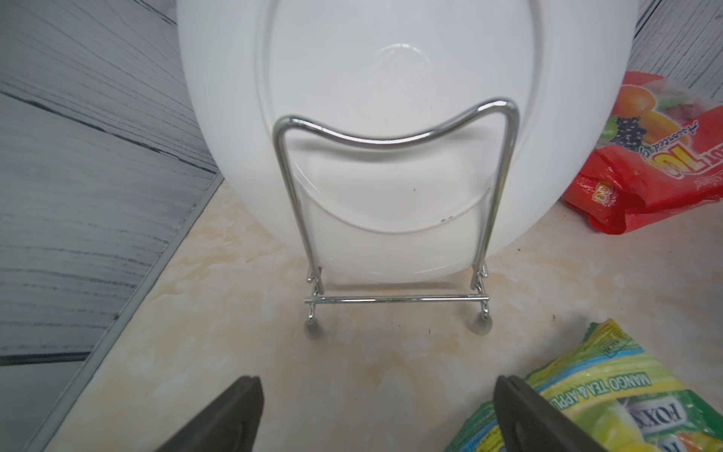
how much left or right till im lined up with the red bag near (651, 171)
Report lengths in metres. Right by 0.196 metres
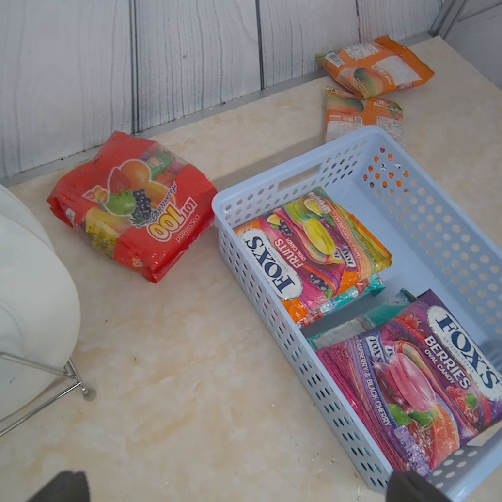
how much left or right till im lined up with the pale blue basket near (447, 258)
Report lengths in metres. Right by 0.269 metres
